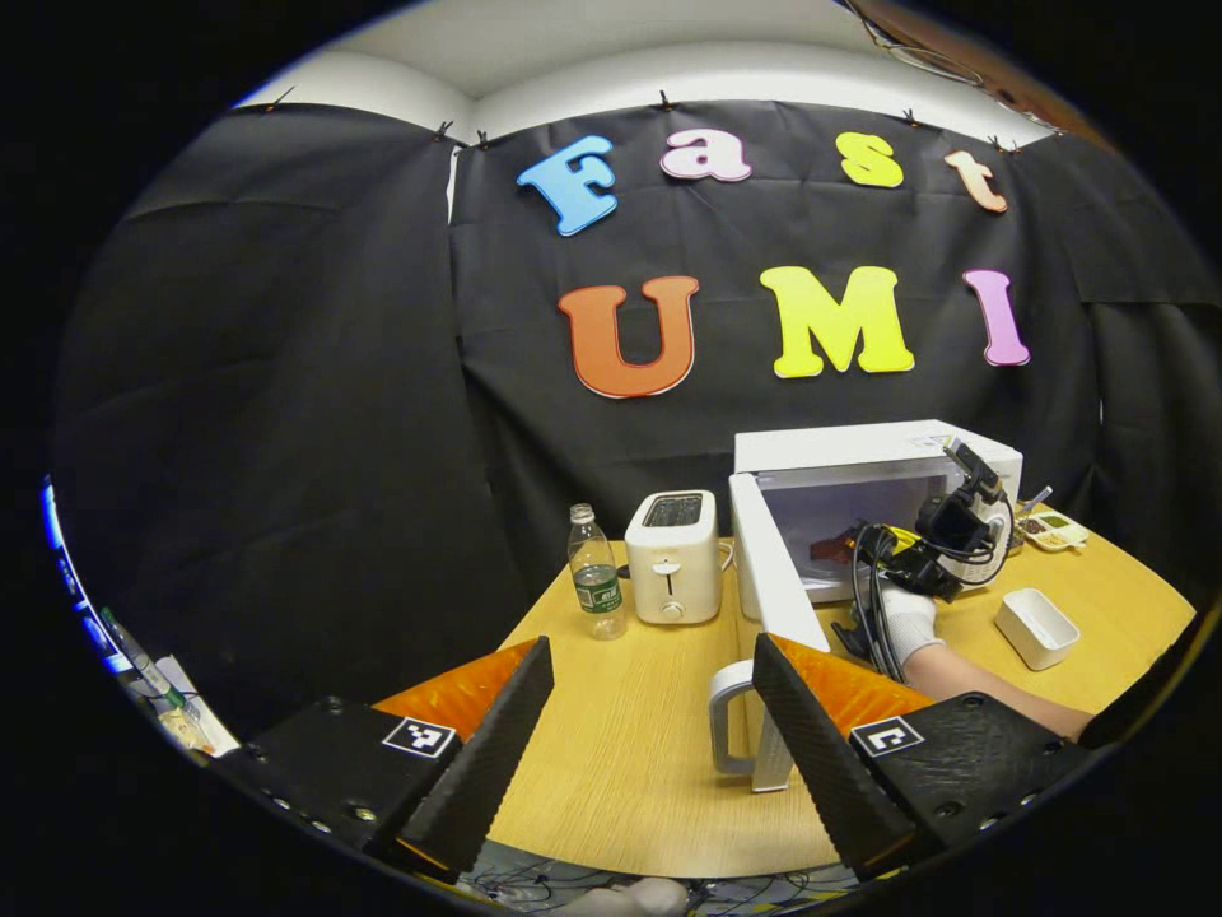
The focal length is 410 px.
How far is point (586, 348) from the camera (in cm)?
82.9
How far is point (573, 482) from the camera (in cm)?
88.4
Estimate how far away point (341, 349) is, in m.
0.557
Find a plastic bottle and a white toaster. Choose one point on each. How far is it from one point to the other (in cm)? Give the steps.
Plastic bottle: pixel (591, 552), depth ≈ 48.8 cm
White toaster: pixel (675, 583), depth ≈ 50.7 cm
Offset across the image ≈ 11.7 cm
Depth offset = 50.7 − 48.8 = 1.9 cm
Distance = √(offset across the image² + depth offset²) = √(11.7² + 1.9²) = 11.9 cm
